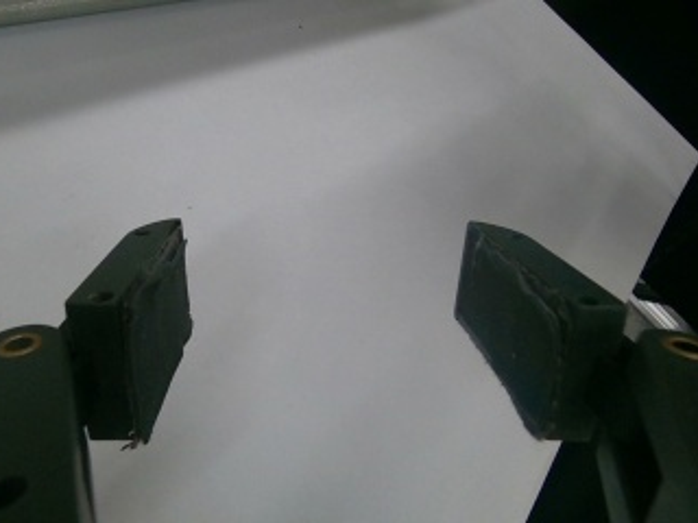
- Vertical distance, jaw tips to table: 0.07 meters
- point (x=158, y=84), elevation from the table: 0.00 meters
